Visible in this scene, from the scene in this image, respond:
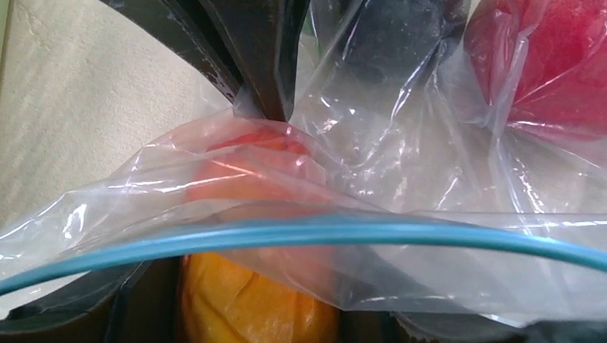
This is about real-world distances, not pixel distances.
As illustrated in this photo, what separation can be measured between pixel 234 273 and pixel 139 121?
12.5 centimetres

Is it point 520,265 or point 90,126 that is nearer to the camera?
point 520,265

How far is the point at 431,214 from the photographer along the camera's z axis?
0.566ft

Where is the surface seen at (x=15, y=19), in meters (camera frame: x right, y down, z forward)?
(-0.156, -0.083, 0.219)

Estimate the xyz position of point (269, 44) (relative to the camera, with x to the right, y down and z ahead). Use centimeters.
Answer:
(-0.8, -2.9, 9.6)

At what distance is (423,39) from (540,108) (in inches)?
2.21

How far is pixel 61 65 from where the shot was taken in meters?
0.21

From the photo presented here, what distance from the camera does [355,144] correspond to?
0.18 meters

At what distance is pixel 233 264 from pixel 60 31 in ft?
0.61

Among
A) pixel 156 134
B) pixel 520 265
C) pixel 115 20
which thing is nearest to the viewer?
pixel 520 265

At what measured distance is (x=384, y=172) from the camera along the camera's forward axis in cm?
17.8

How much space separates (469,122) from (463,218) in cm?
4.1

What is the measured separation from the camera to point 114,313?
0.236ft

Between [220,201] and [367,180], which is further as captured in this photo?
[367,180]

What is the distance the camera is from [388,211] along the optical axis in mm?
169

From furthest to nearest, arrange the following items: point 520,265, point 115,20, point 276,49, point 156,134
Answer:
point 115,20 → point 156,134 → point 520,265 → point 276,49

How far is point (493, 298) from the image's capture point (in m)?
0.16

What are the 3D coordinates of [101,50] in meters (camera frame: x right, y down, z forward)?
(-0.103, -0.062, 0.209)

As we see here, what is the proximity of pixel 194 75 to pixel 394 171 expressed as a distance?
104mm

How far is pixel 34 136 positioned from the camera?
0.20 meters

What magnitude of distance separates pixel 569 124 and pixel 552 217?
0.04m

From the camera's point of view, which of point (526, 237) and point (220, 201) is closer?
point (220, 201)

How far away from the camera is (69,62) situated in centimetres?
20.8
